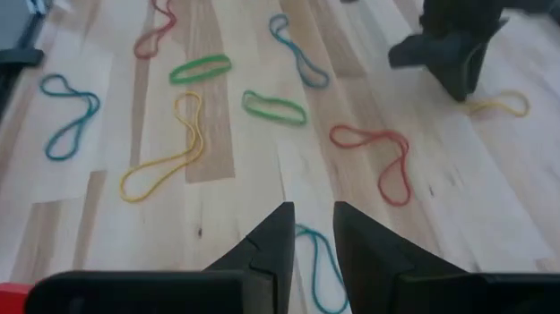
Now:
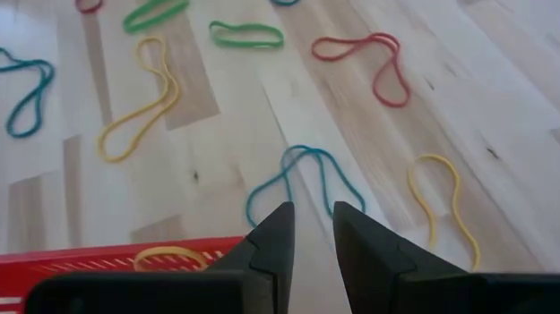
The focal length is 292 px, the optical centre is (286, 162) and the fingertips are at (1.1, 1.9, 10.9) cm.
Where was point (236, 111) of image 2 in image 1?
[249, 178]
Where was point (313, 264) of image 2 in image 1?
out of view
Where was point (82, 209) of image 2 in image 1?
[91, 243]
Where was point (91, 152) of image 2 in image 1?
[113, 189]
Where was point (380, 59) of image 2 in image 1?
[389, 156]
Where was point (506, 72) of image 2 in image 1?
[502, 193]
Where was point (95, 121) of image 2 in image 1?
[124, 159]
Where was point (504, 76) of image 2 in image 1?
[499, 196]
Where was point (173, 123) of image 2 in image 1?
[192, 176]
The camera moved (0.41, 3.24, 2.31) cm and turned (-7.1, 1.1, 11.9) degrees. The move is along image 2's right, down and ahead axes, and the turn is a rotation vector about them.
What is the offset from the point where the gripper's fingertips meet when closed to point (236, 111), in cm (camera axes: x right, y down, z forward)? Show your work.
Match in image 1: (249, 178)
Lens distortion: small
With the camera's turn undone = (249, 178) rotated by (7.1, -1.1, -11.9) degrees = (244, 150)
Disparity in y = 150 - 111 = 39 px
Pixels from centre = 150 - 162 = -12 px
Depth = (focal length * move down - pixels from centre * move ahead) / disparity = (292 * 3.24 - (-12) * 2.31) / 39 = (946.08 - (-27.72)) / 39 = 973.8 / 39 = 25.0 cm
Right of the camera = (x - centre x) * depth / focal length = (236 - 286) * 25.0 / 292 = -4.3 cm
Down from the camera = (y - centre y) * depth / focal length = (111 - 162) * 25.0 / 292 = -4.4 cm
From the fingertips = (right, down, depth) - fingertips = (-4.3, -4.4, 25.0) - (1.1, 1.9, 10.9) = (-5.4, -6.3, 14.1) cm
Between the fingers? no
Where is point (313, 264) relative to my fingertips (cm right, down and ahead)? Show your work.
Match in image 1: out of view, so can't triangulate
Estimated depth ≈ 19.9 cm
Right of the camera = (x - centre x) * depth / focal length = (313 - 286) * 19.9 / 292 = 1.8 cm
Down from the camera = (y - centre y) * depth / focal length = (264 - 162) * 19.9 / 292 = 7.0 cm
From the fingertips = (right, down, depth) - fingertips = (1.8, 7.0, 19.9) - (1.1, 1.9, 10.9) = (0.7, 5.1, 9.0) cm
Between the fingers? no
